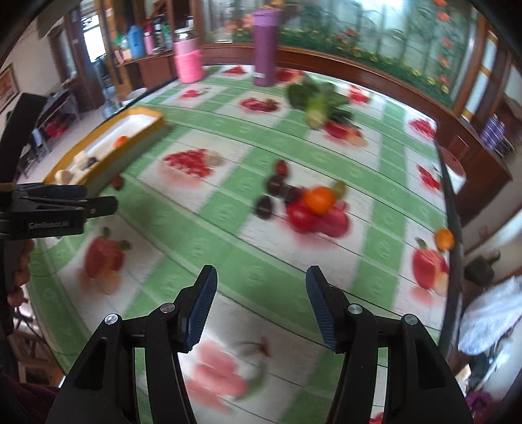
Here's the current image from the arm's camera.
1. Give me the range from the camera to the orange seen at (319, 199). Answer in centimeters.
It's roughly 21.1cm from the lens.
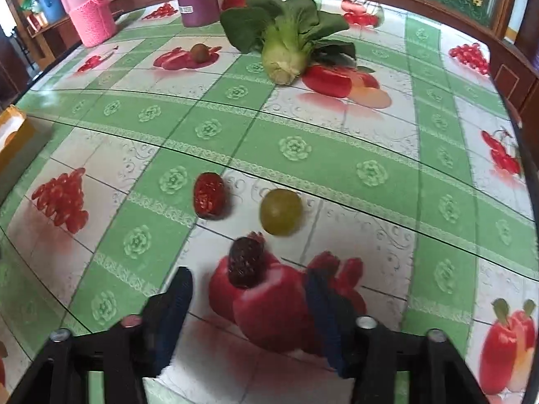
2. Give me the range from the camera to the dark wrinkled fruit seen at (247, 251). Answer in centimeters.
It's roughly 12.9cm from the lens.
